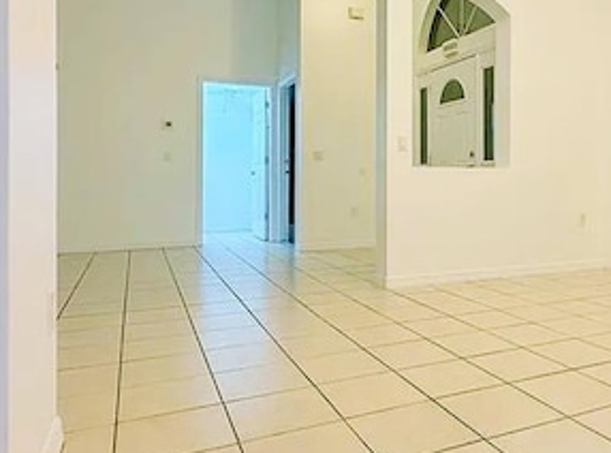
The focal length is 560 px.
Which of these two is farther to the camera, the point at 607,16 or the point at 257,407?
the point at 607,16

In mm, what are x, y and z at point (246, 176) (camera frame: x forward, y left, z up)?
(10227, 907, 915)

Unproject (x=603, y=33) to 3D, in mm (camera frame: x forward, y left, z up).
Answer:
(4382, -2606, 1698)

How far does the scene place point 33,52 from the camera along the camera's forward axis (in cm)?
142

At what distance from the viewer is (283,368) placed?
2.47m

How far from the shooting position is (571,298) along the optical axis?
349 cm

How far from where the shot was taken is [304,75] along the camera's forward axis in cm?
630

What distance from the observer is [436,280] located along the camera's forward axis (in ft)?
13.6

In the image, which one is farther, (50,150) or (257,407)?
(257,407)

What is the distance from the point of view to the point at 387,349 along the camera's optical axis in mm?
2625

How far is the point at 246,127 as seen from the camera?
10316 millimetres

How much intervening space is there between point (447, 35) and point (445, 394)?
183 inches

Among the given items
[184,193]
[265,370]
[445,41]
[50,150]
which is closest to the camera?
[50,150]

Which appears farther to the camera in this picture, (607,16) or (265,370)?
(607,16)

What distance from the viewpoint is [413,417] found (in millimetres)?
1863

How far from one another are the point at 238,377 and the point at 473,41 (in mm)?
4063

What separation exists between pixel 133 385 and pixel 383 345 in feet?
3.45

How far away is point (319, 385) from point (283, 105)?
18.6ft

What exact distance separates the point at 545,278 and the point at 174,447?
3310mm

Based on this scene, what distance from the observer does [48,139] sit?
165cm

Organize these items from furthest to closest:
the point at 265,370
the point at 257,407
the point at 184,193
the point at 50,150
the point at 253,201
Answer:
the point at 253,201 > the point at 184,193 > the point at 265,370 > the point at 257,407 > the point at 50,150

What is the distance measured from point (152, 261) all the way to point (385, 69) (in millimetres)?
3187

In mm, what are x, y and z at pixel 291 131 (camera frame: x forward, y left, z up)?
(7198, 108, 1217)
